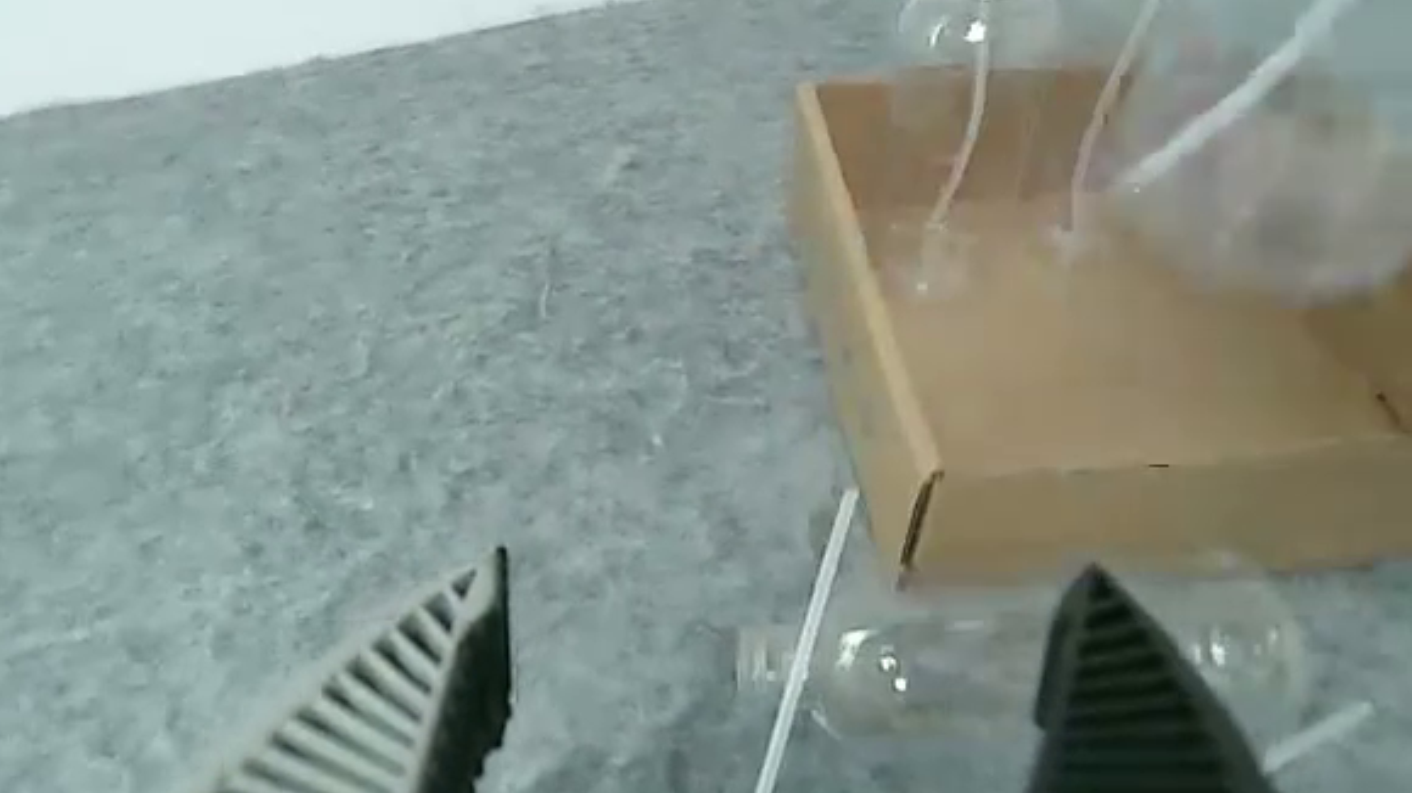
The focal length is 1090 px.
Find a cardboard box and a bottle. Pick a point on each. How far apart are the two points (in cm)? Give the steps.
Cardboard box: pixel (1048, 417), depth ≈ 34.2 cm
Bottle: pixel (982, 20), depth ≈ 30.0 cm
Gap across the image ≈ 11.4 cm
Depth gap = 34.2 − 30.0 = 4.2 cm
Straight-line distance = √(gap across the image² + depth gap²) = √(11.4² + 4.2²) = 12.1 cm
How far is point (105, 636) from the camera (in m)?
0.307
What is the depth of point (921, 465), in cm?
25.7
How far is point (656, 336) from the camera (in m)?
0.369
